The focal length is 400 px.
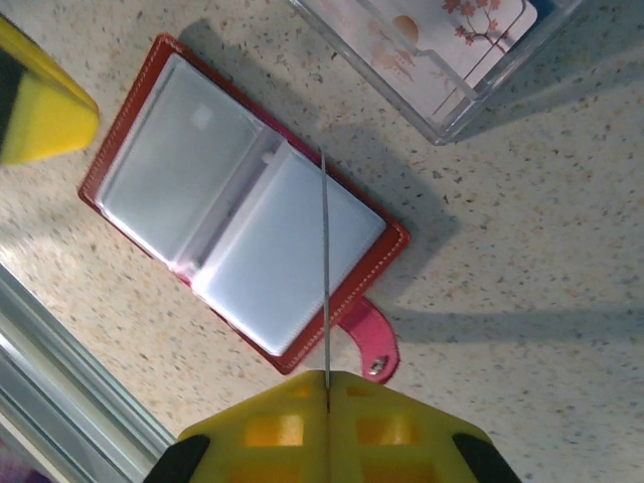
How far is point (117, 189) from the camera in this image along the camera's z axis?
211mm

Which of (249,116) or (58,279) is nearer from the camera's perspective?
(249,116)

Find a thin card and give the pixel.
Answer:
[324, 271]

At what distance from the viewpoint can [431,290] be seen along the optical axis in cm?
19.1

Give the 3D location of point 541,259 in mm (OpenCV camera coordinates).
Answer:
(98, 6, 176)

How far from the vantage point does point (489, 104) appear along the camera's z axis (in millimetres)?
167

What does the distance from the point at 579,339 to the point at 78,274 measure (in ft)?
0.91

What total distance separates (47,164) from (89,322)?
0.10 meters

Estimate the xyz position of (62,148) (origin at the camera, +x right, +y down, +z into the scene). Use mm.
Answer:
(-103, -38, 154)

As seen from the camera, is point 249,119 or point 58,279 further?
point 58,279

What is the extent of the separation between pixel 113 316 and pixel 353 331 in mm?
152

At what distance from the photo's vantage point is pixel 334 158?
18.9cm

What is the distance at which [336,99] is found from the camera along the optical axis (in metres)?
0.18

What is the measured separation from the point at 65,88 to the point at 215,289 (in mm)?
110

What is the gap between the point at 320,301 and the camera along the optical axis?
197 mm

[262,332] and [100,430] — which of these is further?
[100,430]

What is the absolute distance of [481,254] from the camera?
0.18 m

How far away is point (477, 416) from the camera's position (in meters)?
0.20
